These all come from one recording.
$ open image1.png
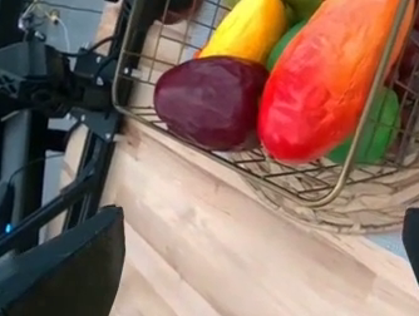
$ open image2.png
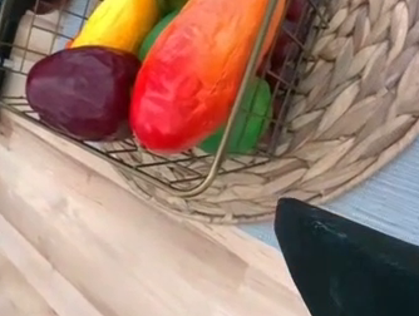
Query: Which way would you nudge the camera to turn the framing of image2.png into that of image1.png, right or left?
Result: Left
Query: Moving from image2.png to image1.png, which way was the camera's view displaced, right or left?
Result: Left
